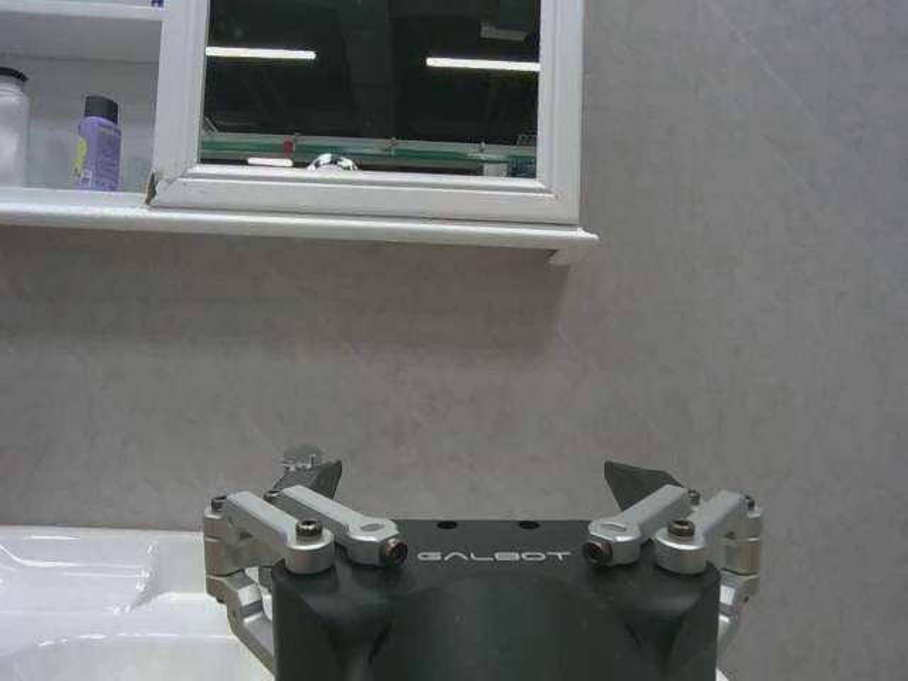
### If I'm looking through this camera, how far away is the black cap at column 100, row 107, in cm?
approximately 65.1 cm

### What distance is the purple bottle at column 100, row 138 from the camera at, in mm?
approximately 645 mm

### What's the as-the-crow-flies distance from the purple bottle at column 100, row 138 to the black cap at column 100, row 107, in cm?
approximately 4.0 cm

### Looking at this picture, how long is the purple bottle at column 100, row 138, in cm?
approximately 11.3 cm

